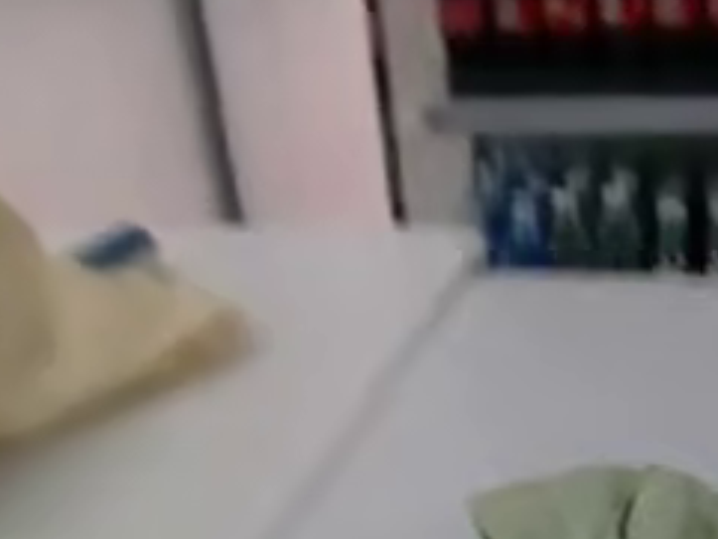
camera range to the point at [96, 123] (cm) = 238
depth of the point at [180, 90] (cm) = 228
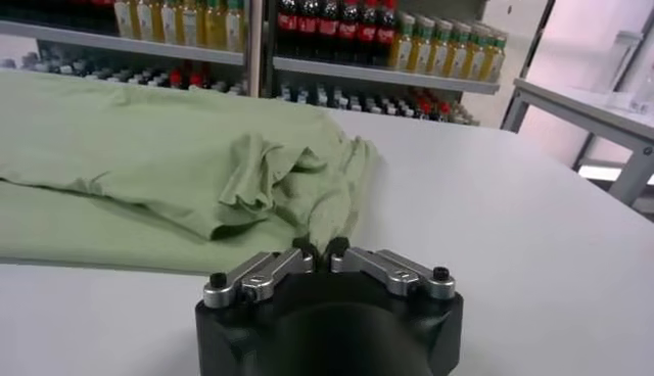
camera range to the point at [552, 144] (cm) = 226
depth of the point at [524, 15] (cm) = 123
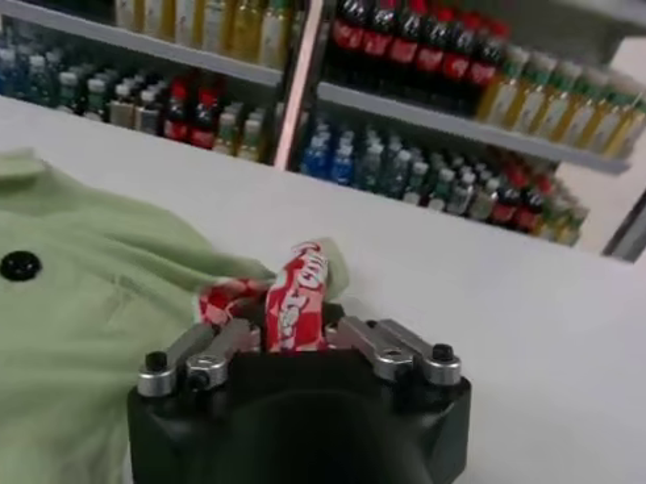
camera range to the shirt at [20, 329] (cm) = 18
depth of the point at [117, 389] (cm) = 20
